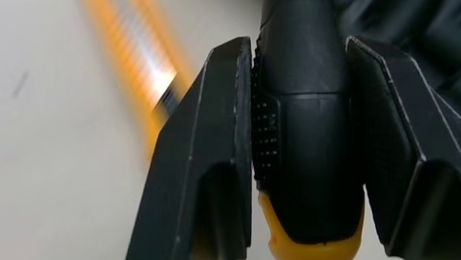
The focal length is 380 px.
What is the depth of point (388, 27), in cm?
18.6
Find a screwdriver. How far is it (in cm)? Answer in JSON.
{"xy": [304, 158], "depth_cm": 7.2}
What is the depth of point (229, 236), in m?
0.063
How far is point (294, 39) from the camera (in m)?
0.082
